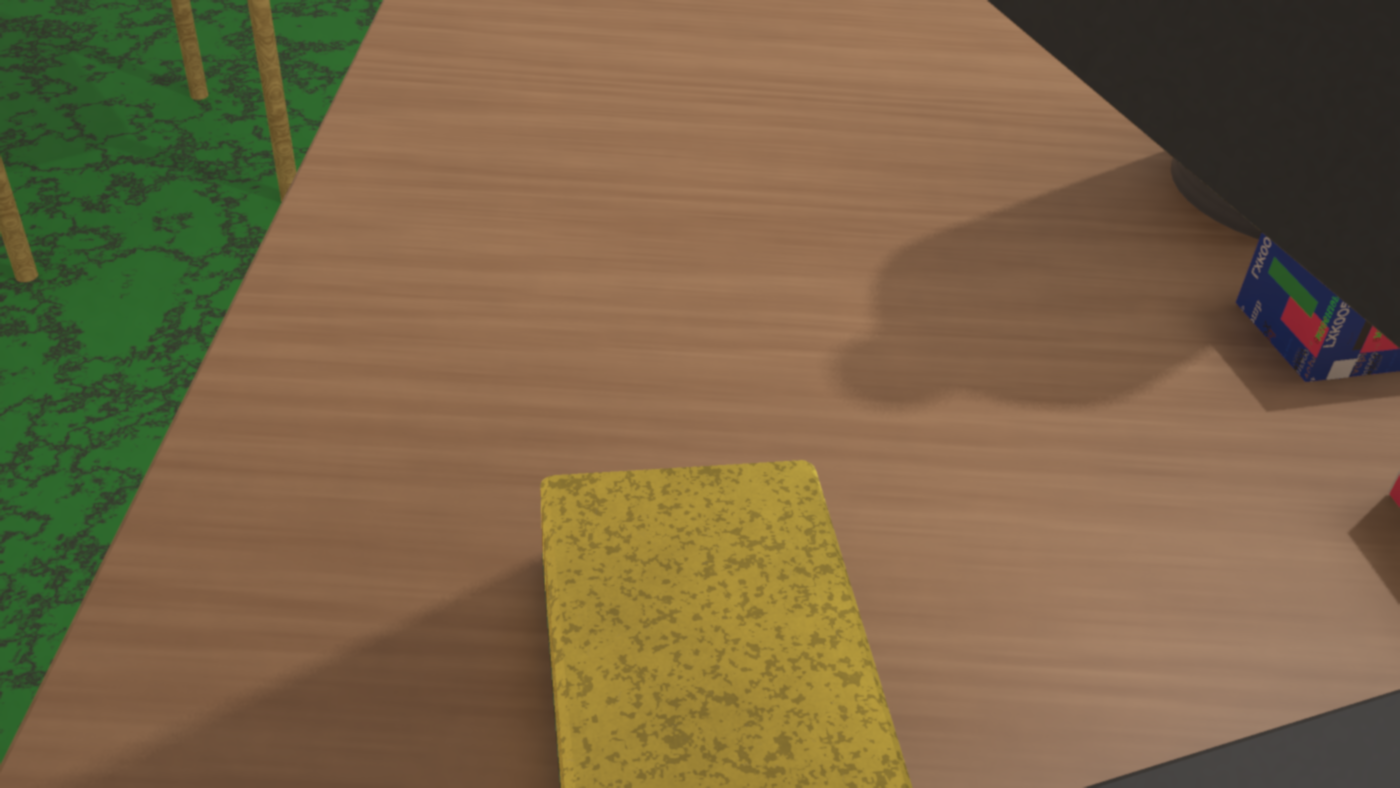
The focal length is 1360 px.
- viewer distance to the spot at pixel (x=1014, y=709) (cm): 33.2
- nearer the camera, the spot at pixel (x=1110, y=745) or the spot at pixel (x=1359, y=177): spot at pixel (x=1359, y=177)
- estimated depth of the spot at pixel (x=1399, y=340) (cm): 23.7
